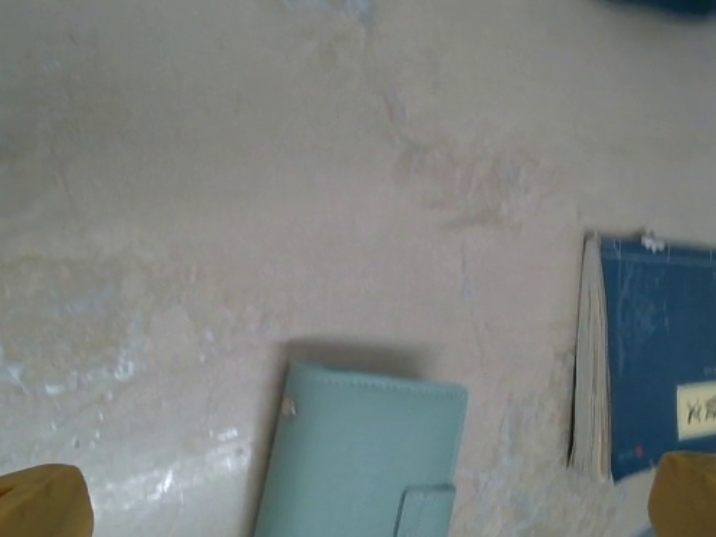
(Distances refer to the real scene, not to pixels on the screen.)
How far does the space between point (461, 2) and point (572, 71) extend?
3.12 inches

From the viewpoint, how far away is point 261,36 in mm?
202

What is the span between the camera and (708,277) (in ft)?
1.173

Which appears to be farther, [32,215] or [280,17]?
[280,17]

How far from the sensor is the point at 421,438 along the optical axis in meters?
0.222

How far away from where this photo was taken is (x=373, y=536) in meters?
0.215

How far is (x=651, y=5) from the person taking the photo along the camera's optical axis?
30.2cm

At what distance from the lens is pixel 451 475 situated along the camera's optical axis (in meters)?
0.229

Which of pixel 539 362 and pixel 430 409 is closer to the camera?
pixel 430 409

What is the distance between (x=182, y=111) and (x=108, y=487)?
0.127 metres

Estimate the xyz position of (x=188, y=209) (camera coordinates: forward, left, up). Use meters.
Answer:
(0.191, 0.058, 0.020)

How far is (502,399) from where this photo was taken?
277 mm

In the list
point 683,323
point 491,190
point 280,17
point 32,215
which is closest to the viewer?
point 32,215

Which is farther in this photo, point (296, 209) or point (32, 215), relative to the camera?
point (296, 209)

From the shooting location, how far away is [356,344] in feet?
0.754

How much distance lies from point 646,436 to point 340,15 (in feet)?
0.901

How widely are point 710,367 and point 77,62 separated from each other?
381 millimetres

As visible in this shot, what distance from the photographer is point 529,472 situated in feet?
0.954

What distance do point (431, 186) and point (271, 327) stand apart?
94mm

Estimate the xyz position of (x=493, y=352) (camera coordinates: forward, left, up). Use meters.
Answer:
(0.272, -0.066, -0.041)

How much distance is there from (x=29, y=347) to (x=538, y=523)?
0.855 feet

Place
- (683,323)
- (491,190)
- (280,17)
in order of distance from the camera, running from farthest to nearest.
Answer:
(683,323) > (491,190) > (280,17)

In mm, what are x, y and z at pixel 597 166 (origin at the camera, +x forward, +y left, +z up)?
(307, -131, 56)
